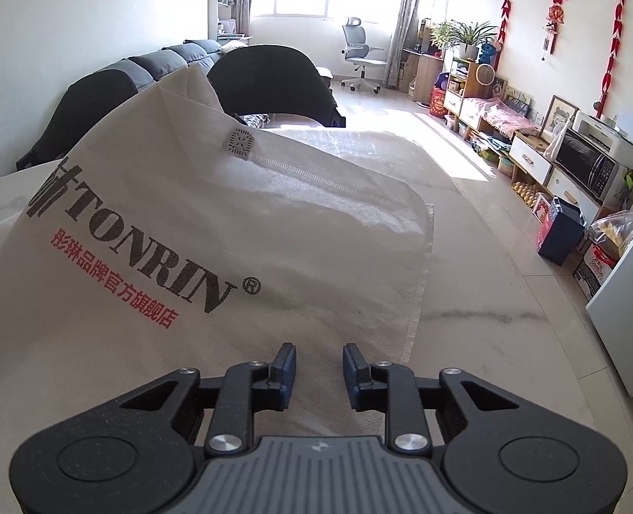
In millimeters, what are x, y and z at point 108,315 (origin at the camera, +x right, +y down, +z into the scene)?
(-137, 36, 173)

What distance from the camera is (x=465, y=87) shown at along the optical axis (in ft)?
8.27

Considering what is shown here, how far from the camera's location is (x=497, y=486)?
3.9cm

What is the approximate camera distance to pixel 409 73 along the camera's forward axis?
3.90m

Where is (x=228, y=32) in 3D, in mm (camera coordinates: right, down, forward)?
(-1190, -3067, 3372)

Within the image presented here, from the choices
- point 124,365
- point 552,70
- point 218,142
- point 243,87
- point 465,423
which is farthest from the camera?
point 552,70

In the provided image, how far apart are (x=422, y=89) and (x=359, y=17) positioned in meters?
1.58

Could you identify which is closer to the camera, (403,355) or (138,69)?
(403,355)

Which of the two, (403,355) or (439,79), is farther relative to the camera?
(439,79)

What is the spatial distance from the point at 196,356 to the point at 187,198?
0.11 meters

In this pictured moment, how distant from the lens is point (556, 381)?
0.15 meters

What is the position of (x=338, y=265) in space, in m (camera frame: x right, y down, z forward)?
(0.014, 0.006, 0.207)

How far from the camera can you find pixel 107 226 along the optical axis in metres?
0.18

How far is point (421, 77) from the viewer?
11.518 ft

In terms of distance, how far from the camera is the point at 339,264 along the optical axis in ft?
0.68

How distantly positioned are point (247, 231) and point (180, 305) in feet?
0.22

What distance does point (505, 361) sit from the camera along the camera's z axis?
6.58 inches

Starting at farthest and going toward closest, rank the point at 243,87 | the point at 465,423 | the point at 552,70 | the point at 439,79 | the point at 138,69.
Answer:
the point at 439,79
the point at 552,70
the point at 138,69
the point at 243,87
the point at 465,423

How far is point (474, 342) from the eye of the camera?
17.9 centimetres

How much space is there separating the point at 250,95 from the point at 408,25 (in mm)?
4346

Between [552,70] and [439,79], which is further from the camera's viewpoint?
[439,79]

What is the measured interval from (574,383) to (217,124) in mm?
321

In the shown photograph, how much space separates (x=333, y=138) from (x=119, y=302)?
33.7 cm
